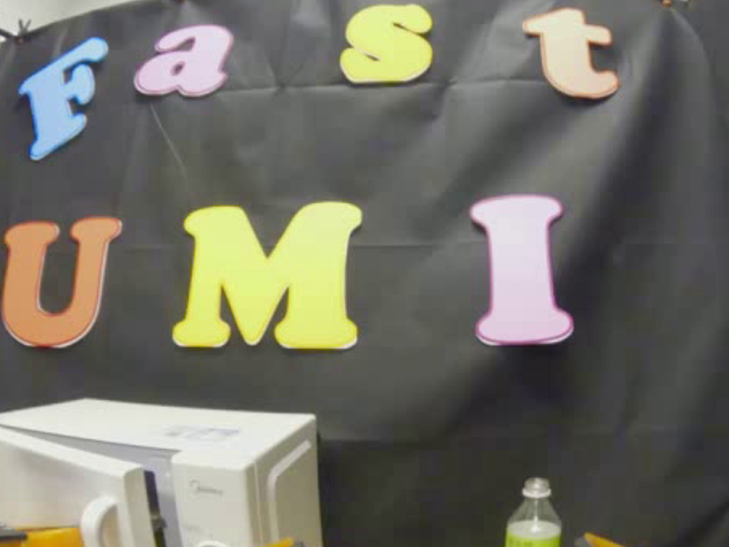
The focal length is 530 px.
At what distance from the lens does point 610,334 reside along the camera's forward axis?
82.1 centimetres

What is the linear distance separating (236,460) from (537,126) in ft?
2.81

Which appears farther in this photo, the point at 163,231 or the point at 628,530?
the point at 163,231

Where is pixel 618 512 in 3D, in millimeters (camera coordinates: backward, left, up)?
(-735, -445, -468)

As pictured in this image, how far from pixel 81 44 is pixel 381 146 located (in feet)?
3.08

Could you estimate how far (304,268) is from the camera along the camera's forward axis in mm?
953

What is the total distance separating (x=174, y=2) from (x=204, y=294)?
0.90 metres

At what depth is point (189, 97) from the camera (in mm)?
1062

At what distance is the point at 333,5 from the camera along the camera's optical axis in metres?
1.08

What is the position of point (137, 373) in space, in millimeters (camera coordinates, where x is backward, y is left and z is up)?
(-937, 455, -208)

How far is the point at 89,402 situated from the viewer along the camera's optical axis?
0.81m

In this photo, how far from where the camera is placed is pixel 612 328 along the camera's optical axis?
32.42 inches

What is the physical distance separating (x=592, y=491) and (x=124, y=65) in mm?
1462

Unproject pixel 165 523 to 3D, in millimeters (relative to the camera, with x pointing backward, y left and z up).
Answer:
(-453, 219, -286)

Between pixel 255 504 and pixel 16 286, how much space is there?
2.885 feet

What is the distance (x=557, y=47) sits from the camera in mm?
975

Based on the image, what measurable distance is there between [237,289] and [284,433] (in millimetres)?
420

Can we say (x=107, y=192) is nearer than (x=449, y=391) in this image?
No

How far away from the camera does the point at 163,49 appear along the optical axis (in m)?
1.08

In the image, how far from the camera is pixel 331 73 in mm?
1039

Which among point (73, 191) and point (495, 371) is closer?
point (495, 371)
